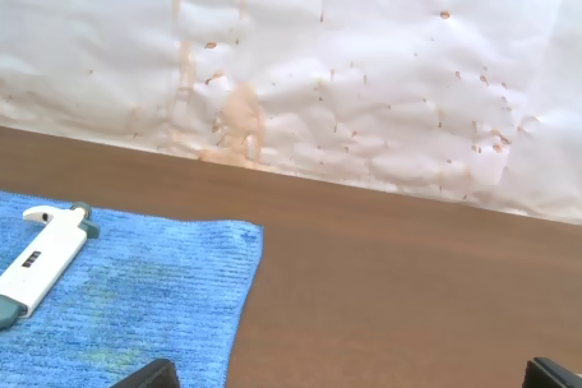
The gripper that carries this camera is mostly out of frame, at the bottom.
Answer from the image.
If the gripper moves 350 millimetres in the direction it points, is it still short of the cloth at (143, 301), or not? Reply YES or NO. NO
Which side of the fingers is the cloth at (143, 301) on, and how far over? Best guess: 17.3 centimetres to the left.
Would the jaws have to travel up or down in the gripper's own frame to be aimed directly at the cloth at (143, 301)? Move down.
